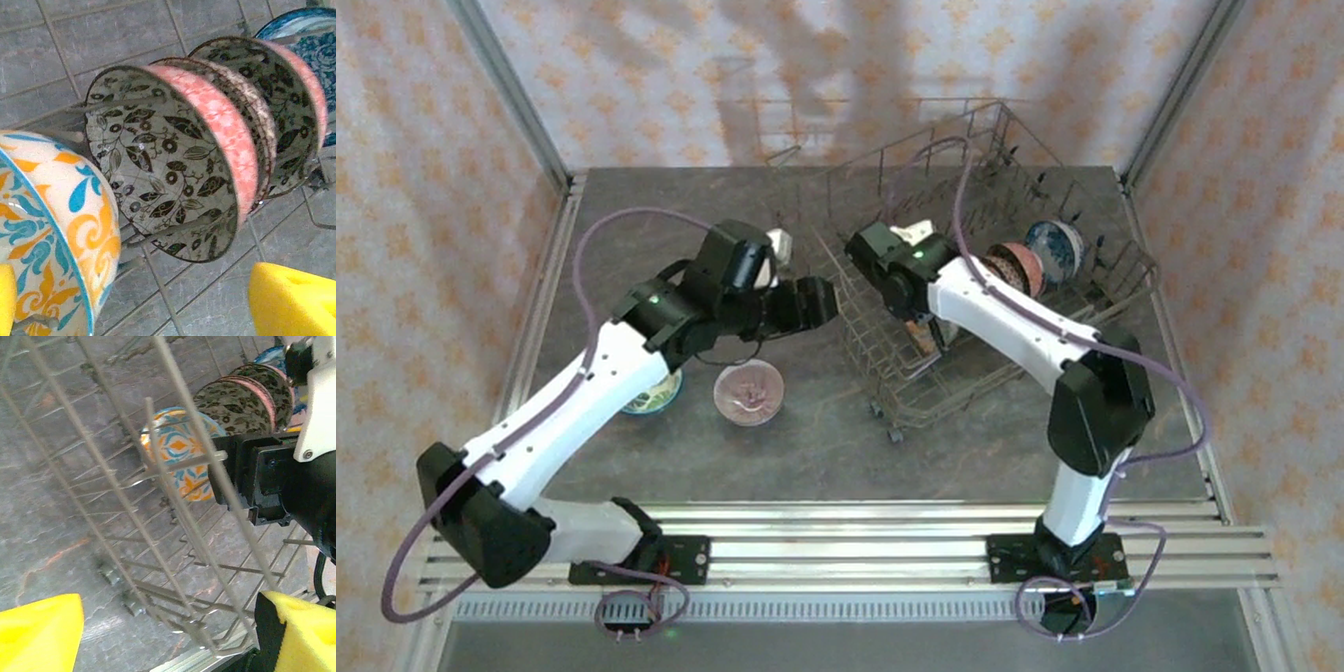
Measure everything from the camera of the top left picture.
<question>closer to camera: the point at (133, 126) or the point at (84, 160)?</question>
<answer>point at (84, 160)</answer>
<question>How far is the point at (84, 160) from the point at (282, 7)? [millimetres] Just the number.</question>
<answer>390</answer>
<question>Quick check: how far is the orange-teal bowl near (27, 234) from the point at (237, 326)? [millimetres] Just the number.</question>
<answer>242</answer>
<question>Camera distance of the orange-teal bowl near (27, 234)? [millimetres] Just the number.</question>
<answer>202</answer>
